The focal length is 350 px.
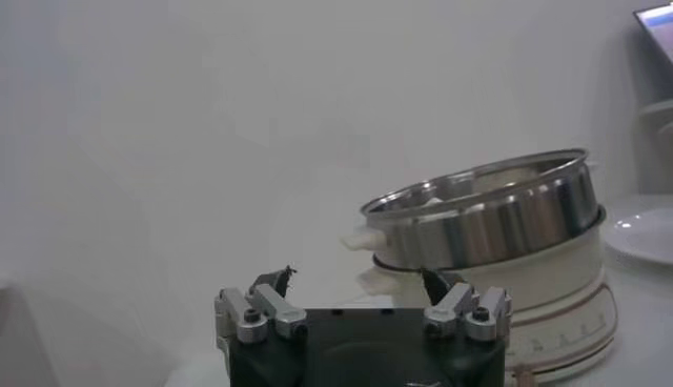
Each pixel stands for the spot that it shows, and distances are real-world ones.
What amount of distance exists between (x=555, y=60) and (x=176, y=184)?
961mm

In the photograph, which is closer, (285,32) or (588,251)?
(588,251)

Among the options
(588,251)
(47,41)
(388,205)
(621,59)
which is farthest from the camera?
(621,59)

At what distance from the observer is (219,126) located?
685mm

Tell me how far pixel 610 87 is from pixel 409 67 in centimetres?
59.3

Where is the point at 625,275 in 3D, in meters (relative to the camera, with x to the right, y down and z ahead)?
(0.460, 0.128, 0.549)

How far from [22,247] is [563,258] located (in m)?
0.825

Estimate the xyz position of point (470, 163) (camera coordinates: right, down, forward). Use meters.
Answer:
(0.317, -0.075, 0.828)

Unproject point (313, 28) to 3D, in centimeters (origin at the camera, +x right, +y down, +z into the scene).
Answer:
(-5.2, -35.2, 73.1)

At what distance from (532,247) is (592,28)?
36.27 inches

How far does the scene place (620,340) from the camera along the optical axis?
1.369 feet

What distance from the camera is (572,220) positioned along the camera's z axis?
324mm

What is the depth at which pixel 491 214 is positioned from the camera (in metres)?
0.319

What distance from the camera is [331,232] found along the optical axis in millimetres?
747

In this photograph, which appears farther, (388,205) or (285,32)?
(285,32)

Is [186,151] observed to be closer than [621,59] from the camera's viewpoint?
Yes

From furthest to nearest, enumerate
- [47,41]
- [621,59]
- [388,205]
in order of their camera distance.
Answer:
1. [621,59]
2. [47,41]
3. [388,205]

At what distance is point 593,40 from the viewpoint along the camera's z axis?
0.915 meters

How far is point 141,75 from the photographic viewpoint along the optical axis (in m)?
0.649

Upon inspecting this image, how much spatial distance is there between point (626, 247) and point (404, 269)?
0.427 m

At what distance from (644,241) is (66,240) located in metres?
1.002

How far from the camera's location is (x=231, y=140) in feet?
2.272

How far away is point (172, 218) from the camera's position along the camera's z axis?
668 mm
